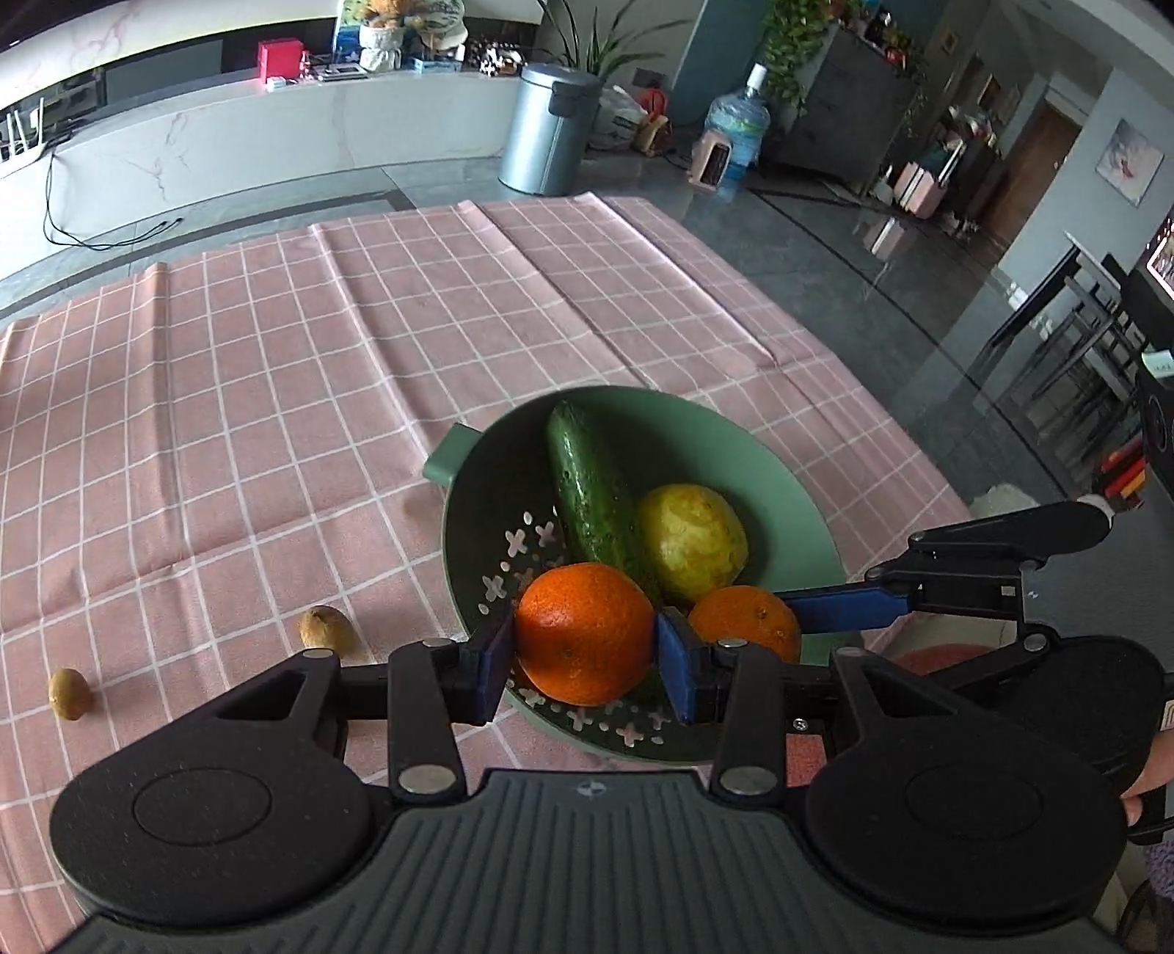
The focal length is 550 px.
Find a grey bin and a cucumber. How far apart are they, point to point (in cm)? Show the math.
Grey bin: at (556, 100), depth ≈ 123.8 cm
Cucumber: at (596, 508), depth ≈ 25.9 cm
Offset in the image plane ≈ 109.3 cm
Depth offset = 123.8 − 25.9 = 97.9 cm
Total distance = √(offset in the image plane² + depth offset²) = √(109.3² + 97.9²) = 146.7 cm
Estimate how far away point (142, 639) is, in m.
0.207
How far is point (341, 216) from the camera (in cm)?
119.3
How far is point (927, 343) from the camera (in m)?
1.748
